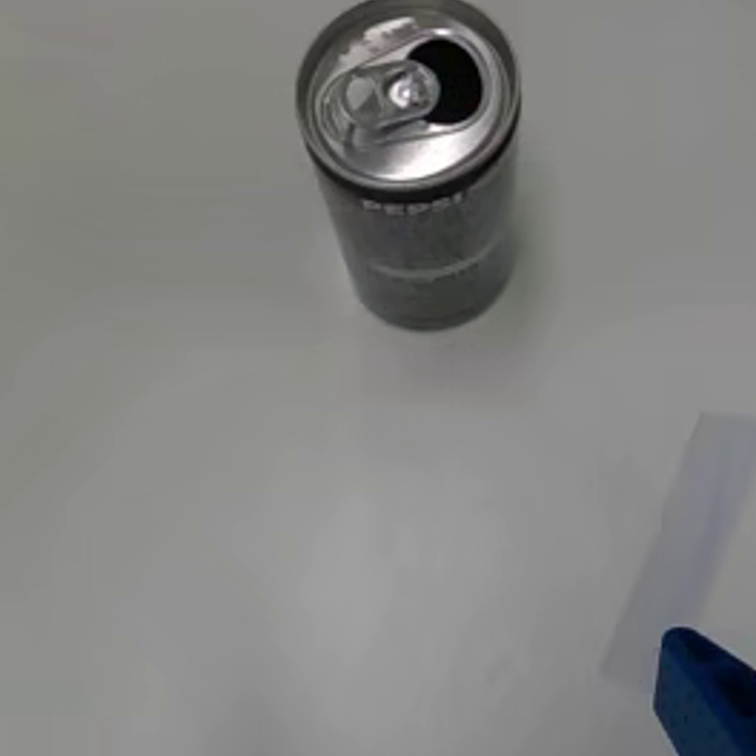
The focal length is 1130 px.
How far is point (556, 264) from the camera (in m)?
0.35
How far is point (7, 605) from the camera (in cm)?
35.4
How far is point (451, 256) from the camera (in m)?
0.29
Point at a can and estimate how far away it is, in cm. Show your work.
Position in the image: (408, 136)
Endpoints: (313, 160), (514, 160)
Size in pixels = 514 - 313 = 201 px
Real size ≈ 4.7 cm
Depth = focal length × real size / size in pixels = 1130 × 4.7 / 201 = 26.4 cm
